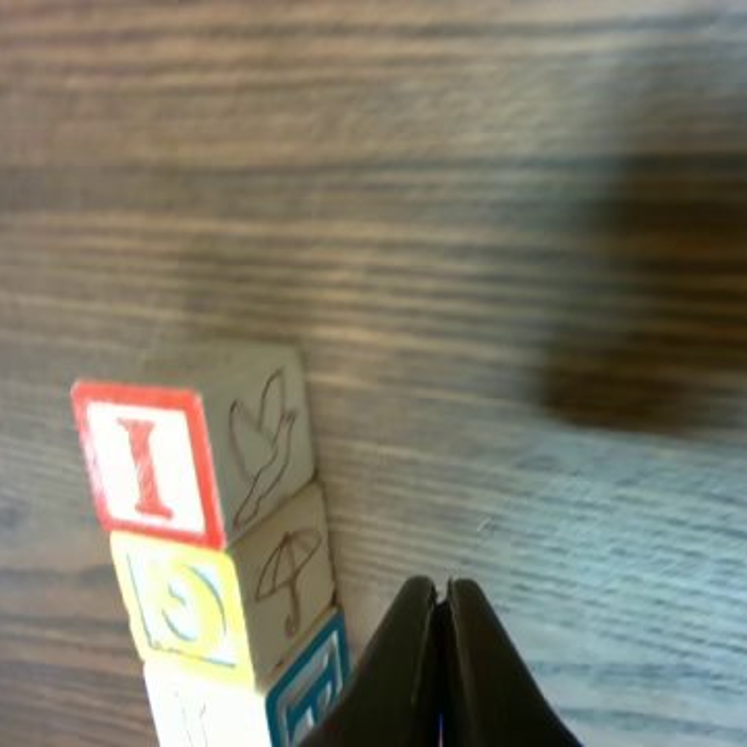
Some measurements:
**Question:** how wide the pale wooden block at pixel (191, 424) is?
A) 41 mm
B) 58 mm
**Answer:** A

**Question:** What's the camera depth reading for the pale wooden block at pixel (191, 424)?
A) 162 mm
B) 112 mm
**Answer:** B

